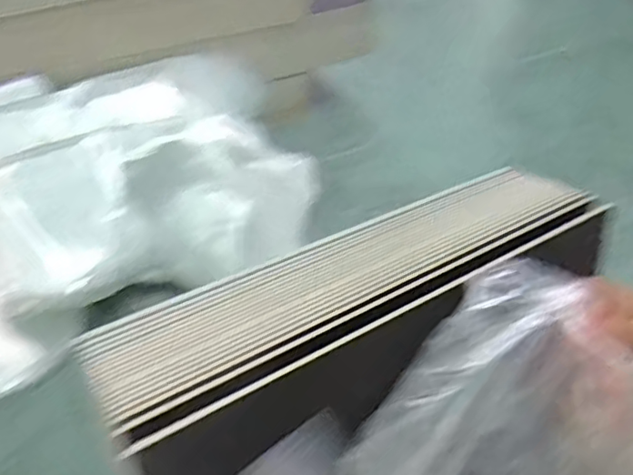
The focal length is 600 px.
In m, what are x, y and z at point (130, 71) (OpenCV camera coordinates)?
(-0.146, -0.130, 0.464)

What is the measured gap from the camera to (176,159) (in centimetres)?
43.2

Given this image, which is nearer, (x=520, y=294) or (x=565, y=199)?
(x=520, y=294)

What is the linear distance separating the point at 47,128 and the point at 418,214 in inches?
11.25

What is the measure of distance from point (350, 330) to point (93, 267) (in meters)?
0.24

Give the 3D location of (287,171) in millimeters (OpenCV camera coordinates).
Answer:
(-25, -57, 515)

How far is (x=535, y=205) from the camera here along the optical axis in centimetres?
30.4

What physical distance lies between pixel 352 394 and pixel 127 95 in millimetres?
282

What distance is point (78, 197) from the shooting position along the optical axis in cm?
39.7

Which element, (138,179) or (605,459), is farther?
(138,179)

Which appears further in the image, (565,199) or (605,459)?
(565,199)

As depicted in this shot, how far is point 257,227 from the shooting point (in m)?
0.46

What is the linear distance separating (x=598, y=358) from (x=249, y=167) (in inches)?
12.48

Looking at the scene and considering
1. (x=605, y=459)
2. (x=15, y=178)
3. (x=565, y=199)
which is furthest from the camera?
(x=15, y=178)

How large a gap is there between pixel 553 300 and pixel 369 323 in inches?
2.83

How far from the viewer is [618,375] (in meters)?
0.22

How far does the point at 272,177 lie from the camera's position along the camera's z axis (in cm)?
49.4

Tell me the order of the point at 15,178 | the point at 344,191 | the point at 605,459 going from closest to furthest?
the point at 605,459 < the point at 15,178 < the point at 344,191

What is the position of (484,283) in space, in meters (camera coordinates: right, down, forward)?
(0.067, 0.018, 0.242)

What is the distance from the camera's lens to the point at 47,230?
1.257 feet

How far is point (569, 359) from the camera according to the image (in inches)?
8.82

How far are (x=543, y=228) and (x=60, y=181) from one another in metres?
0.30

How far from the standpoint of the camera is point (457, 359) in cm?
23.2
